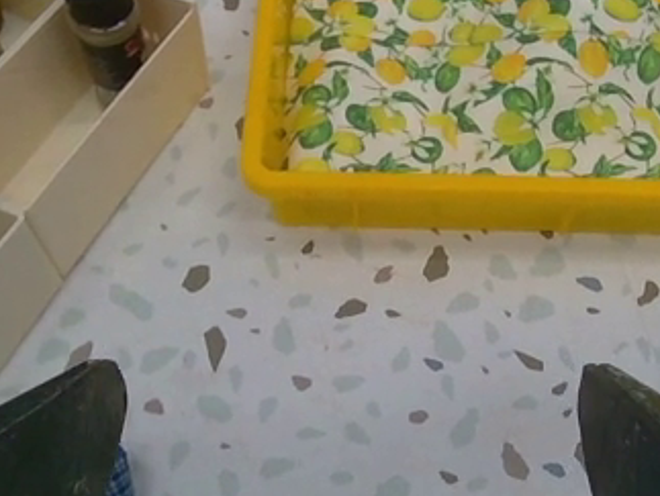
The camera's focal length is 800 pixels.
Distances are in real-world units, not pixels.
How far from point (640, 29) is point (66, 117)? -> 369 mm.
What's the camera depth reading for point (479, 188)? -> 423 mm.
Roughly how far is point (607, 33) from point (421, 64) in the actual scene? -> 119 mm.
So how far away from us is point (640, 29) in this picture? -> 486 mm.
Depth order question: does point (219, 17) come after point (513, 241) going away from the camera? -> Yes.
How much distance lies between point (513, 241) and point (219, 17), point to point? -> 268 mm.
Tell me how far into the scene point (421, 64) sits, measured from the camera. -> 519 mm.
